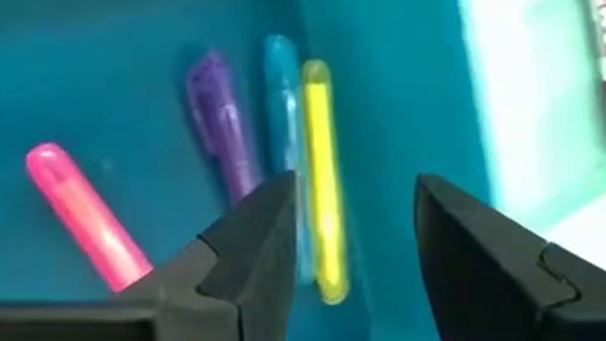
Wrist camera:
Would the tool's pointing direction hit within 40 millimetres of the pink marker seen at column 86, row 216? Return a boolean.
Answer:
false
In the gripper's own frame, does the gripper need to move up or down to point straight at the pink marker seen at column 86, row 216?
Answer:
down
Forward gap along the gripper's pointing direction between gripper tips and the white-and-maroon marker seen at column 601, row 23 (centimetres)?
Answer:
17.6
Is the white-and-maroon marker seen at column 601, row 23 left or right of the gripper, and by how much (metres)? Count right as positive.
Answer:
+0.138
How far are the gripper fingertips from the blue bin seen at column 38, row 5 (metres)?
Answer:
0.107
